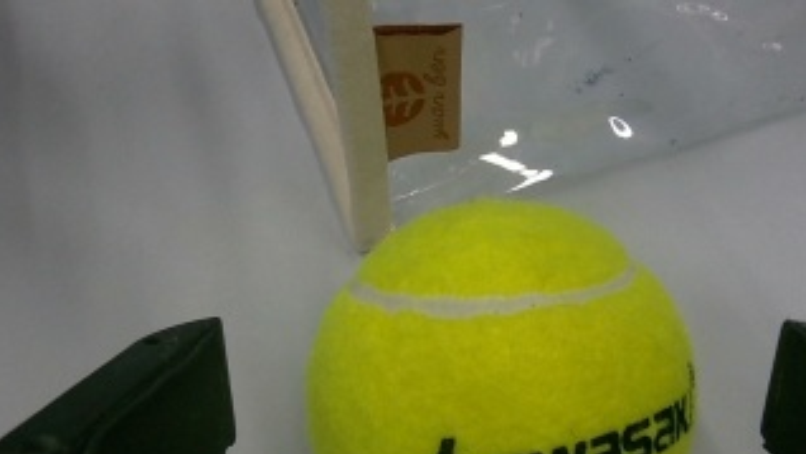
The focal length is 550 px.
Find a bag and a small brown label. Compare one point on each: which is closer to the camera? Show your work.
Bag: pixel (675, 90), depth ≈ 17.4 cm
Small brown label: pixel (419, 90), depth ≈ 11.6 cm
Comparison: 11.6 < 17.4
Closer: small brown label
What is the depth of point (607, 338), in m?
0.07
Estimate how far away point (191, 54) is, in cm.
18.4
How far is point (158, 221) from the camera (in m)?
0.16
